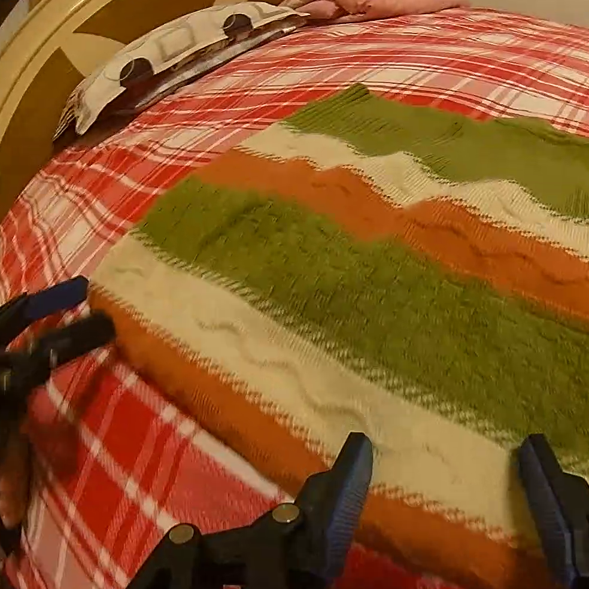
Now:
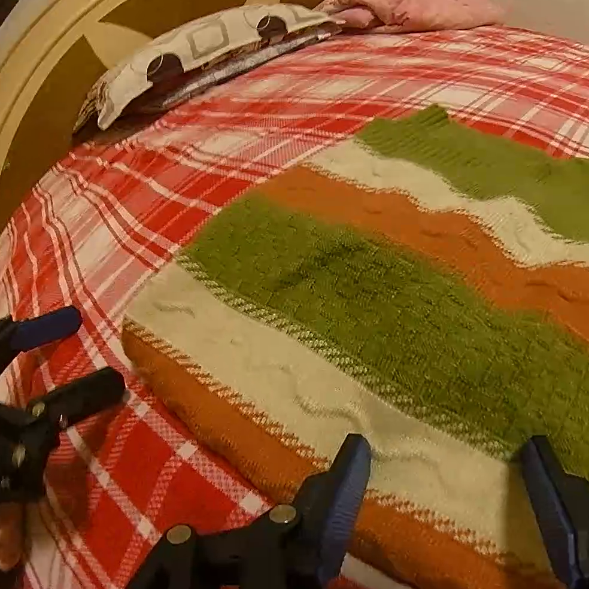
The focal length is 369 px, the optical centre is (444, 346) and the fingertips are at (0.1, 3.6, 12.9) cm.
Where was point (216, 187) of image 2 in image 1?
[174, 176]
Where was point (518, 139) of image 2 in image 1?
[443, 107]
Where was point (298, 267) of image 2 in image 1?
[218, 228]
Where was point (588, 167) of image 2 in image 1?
[505, 125]
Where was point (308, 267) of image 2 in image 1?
[225, 227]
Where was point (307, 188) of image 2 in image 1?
[231, 165]
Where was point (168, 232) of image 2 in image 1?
[132, 217]
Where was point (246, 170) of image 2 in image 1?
[199, 159]
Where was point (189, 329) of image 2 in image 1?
[138, 284]
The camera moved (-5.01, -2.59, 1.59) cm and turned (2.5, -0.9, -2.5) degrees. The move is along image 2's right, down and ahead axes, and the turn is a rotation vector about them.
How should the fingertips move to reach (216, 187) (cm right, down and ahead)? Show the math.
Match in image 1: (174, 176)
Lens distortion: too large to triangulate
Depth ~ 22.7 cm
Right of the camera ~ -17.7 cm
Down from the camera ~ -12.3 cm
From the fingertips = (right, down, depth) - fingertips = (-17.7, -12.3, 22.7) - (0.1, 3.6, 12.9) = (-17.8, -15.9, 9.8) cm
Would the fingertips close on that exact spot? no
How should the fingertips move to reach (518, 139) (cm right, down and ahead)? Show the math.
Match in image 1: (443, 107)
Lens distortion: too large to triangulate
Depth ~ 27.0 cm
Right of the camera ~ 6.3 cm
Down from the camera ~ -17.4 cm
From the fingertips = (right, down, depth) - fingertips = (6.3, -17.4, 27.0) - (0.1, 3.6, 12.9) = (6.2, -21.0, 14.1) cm
Would the fingertips close on that exact spot? no
